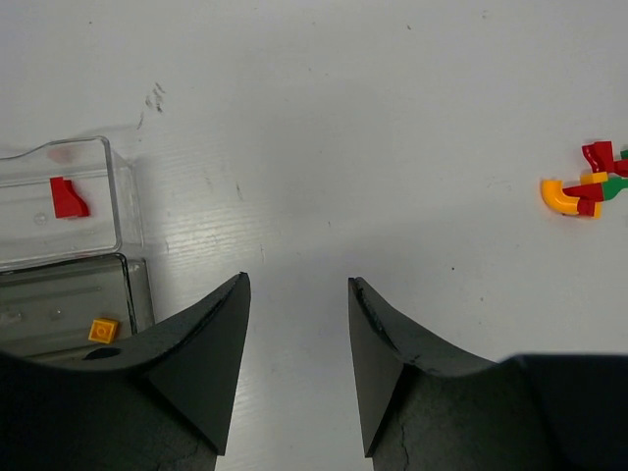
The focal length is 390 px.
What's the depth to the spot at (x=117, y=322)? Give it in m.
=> 0.311 metres
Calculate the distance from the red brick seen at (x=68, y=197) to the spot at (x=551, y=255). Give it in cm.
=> 44.0 centimetres
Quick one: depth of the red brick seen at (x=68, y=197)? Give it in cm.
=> 29.9 centimetres
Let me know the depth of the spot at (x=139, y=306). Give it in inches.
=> 11.0 inches
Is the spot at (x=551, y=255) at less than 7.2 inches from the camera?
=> no
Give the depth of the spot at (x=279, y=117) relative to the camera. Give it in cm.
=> 34.3 centimetres
